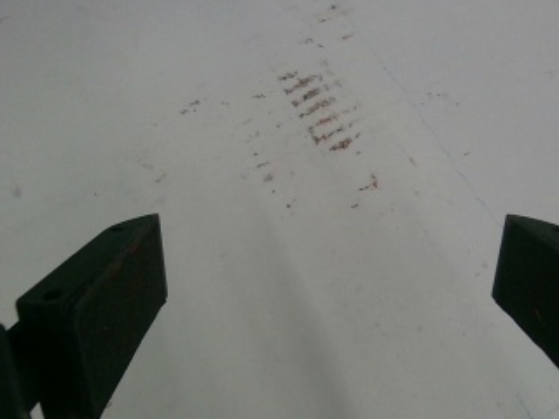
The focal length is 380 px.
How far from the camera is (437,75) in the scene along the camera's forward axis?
27.4 centimetres

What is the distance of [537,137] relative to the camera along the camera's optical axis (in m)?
0.257

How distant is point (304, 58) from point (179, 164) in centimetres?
12.1

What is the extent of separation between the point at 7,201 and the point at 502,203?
30.8cm

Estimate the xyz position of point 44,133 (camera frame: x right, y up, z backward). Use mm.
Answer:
(-153, 50, -252)

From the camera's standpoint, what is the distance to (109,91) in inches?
10.40

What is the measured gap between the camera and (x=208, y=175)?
24.3 centimetres

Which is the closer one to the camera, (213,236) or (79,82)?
(213,236)

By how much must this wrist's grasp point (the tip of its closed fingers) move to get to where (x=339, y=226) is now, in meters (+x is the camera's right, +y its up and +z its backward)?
(0.024, -0.004, -0.120)

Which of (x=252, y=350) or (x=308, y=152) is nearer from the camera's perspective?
(x=252, y=350)

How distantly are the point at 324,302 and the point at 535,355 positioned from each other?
0.121 metres

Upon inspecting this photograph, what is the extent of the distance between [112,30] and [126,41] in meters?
0.015

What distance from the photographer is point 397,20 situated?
11.54 inches

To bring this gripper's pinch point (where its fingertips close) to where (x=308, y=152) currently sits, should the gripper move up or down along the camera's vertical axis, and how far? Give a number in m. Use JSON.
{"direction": "up", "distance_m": 0.044}

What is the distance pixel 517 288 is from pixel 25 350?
101mm

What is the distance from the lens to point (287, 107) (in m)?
0.262

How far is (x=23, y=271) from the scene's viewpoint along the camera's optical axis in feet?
0.719

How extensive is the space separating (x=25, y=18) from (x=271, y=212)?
24.0 centimetres

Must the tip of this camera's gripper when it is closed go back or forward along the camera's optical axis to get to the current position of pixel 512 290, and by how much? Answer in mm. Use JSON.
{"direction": "back", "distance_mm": 22}

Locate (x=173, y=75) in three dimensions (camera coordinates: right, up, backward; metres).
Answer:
(-0.074, 0.094, -0.270)

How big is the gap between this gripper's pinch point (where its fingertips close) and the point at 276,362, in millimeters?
119

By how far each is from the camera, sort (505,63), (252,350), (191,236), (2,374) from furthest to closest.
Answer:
1. (505,63)
2. (191,236)
3. (252,350)
4. (2,374)

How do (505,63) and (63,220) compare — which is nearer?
(63,220)

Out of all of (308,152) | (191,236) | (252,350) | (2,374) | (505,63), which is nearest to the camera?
(2,374)

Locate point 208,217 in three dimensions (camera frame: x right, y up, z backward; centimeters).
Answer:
(-4.3, -0.5, -23.2)

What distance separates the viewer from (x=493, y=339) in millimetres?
208

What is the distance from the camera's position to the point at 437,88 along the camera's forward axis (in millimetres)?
271
